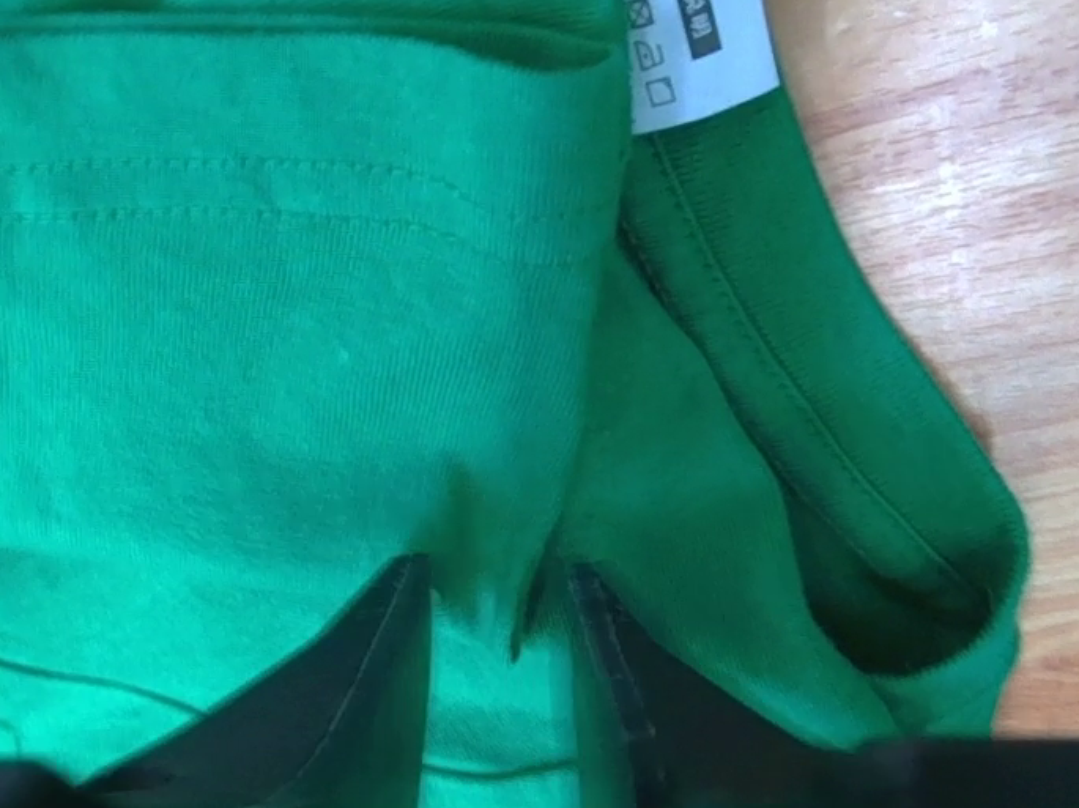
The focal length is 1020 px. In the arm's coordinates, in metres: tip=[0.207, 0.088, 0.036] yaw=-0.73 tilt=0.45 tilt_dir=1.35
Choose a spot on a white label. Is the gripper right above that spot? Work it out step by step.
White label: at (703, 59)
Going straight down, the gripper lands at: (493, 576)
Error right in the picture: about 0.024 m
Error up in the picture: about 0.070 m
Picture right, in the arm's axes = (cos(yaw), sin(yaw)) = (cos(-0.73), sin(-0.73)) = (0.745, -0.667)
Picture up, in the arm's axes = (-sin(yaw), cos(yaw)) = (0.667, 0.745)
Move = error right * picture right + error up * picture up = 0.024 * (0.745, -0.667) + 0.070 * (0.667, 0.745) = (0.065, 0.036) m
New position = tip + move = (0.207, 0.088) + (0.065, 0.036) = (0.272, 0.124) m
Distance to move = sqrt(0.065^2 + 0.036^2) = 0.074 m
Lined up (within 0.02 m)? 0.074 >= 0.02, so no
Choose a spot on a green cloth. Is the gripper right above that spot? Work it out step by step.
Green cloth: at (136, 279)
Going straight down, the gripper lands at: (493, 576)
Error right in the picture: about -0.046 m
Error up in the picture: about 0.043 m
Picture right, in the arm's axes = (cos(yaw), sin(yaw)) = (cos(-0.73), sin(-0.73)) = (0.745, -0.667)
Picture up, in the arm's axes = (-sin(yaw), cos(yaw)) = (0.667, 0.745)
Move = error right * picture right + error up * picture up = -0.046 * (0.745, -0.667) + 0.043 * (0.667, 0.745) = (-0.006, 0.063) m
New position = tip + move = (0.207, 0.088) + (-0.006, 0.063) = (0.201, 0.151) m
Distance to move = sqrt((-0.006)^2 + 0.063^2) = 0.063 m
Lined up (within 0.02 m)? 0.063 >= 0.02, so no
